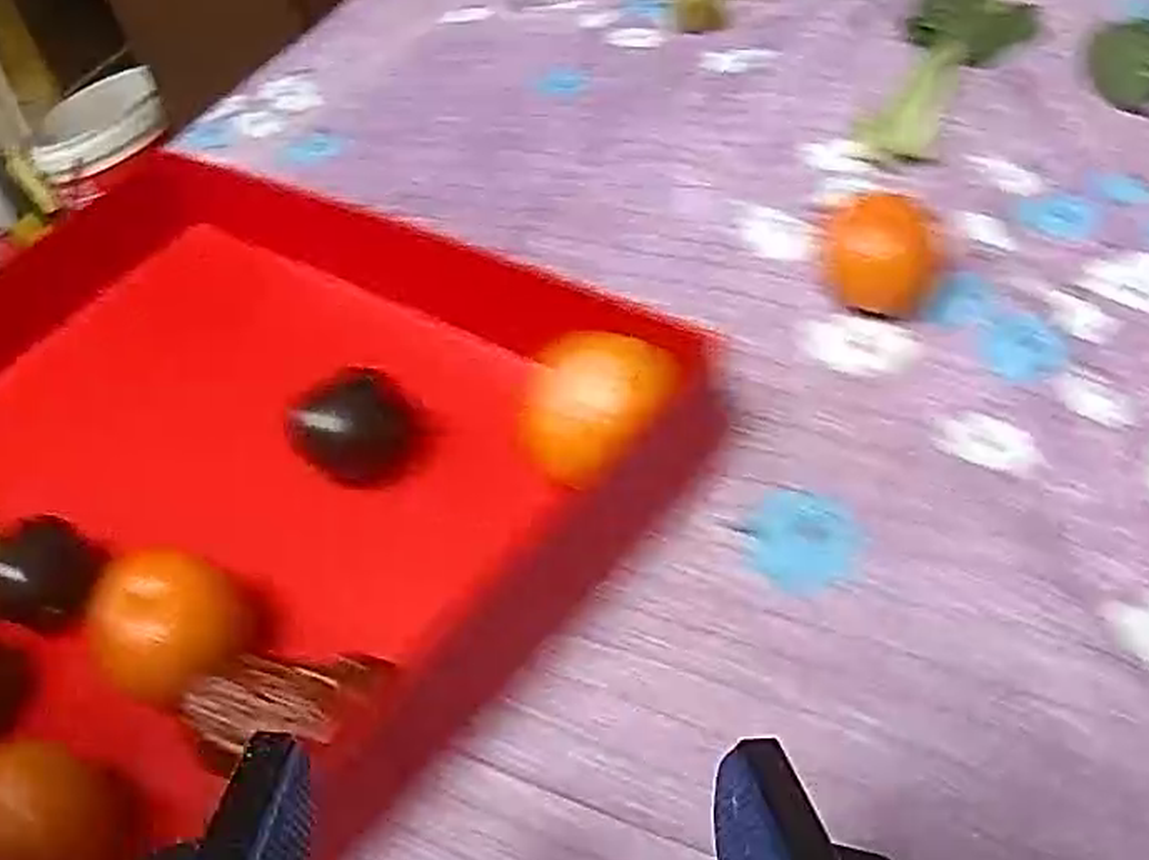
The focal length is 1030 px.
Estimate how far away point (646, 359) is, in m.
0.214
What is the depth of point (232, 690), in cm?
19.0
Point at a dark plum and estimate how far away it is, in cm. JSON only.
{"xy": [354, 424], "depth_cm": 24.1}
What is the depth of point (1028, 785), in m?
0.163
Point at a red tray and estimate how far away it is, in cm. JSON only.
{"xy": [642, 429], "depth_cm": 20.2}
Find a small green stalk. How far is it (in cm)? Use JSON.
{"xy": [943, 45], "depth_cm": 32.9}
